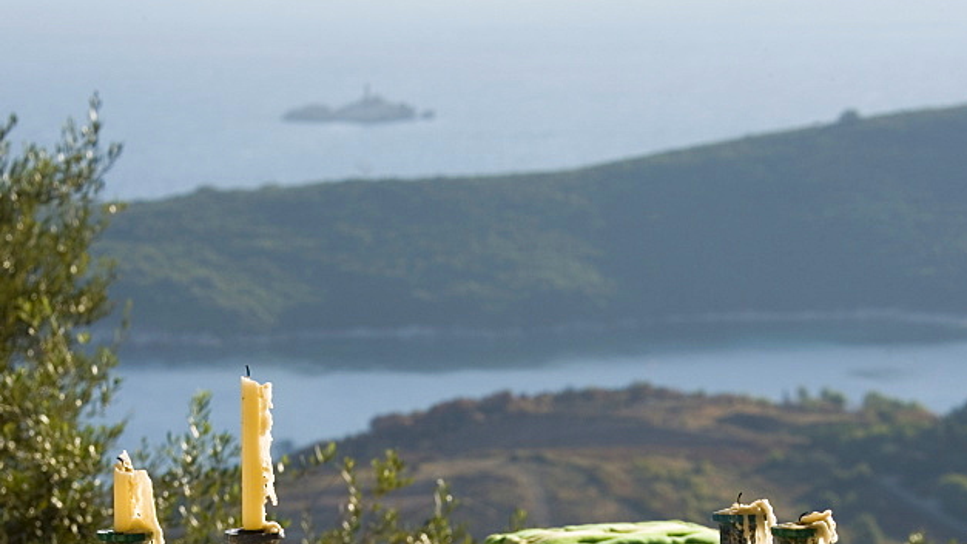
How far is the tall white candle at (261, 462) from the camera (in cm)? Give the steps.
Edge pixels: (257, 381), (259, 529)
Physical size ≈ 18.0 cm
Apparent size = √((259 − 257)² + (529 − 381)²) = 148 px
Focal length ≈ 3830 px
Distance = focal length × physical size / apparent size = 3830 × 18.0 / 148 = 465.8 cm
